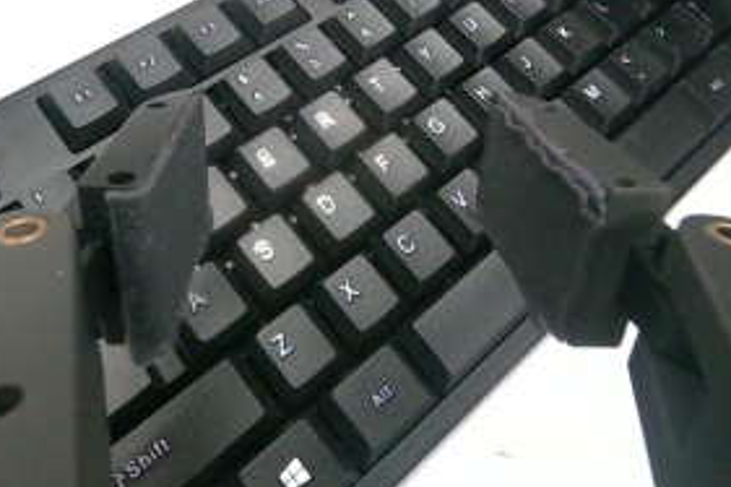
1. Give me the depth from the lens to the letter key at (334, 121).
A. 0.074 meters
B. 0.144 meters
B.
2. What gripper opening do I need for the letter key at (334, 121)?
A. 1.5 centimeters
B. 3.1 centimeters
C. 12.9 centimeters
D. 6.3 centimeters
A.
